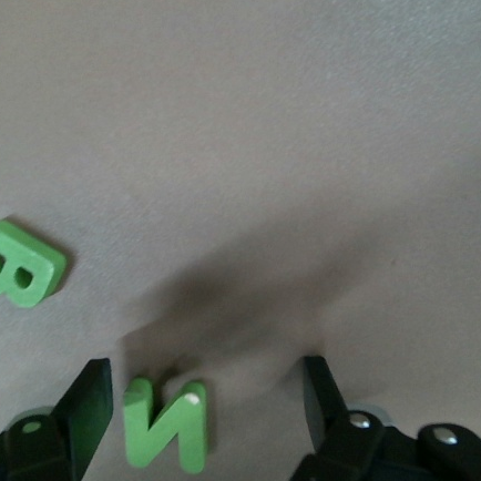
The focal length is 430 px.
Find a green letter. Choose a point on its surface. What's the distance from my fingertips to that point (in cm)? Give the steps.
Where the fingertips would meet: at (206, 372), depth ~ 16.4 cm
Green letter: at (183, 417), depth ~ 15.1 cm
Ahead = object depth - fingertip depth = 15.1 - 16.4 = -1.3 cm
Right of the fingertips ~ -0.7 cm
Down from the fingertips ~ 1.1 cm
Straight-line distance = sqrt(ahead**2 + right**2 + down**2) = sqrt((-1.3)**2 + (-0.7)**2 + 1.1**2) = 1.8 cm
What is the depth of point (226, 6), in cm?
13.2
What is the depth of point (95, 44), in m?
0.14
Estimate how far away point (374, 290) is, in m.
0.14
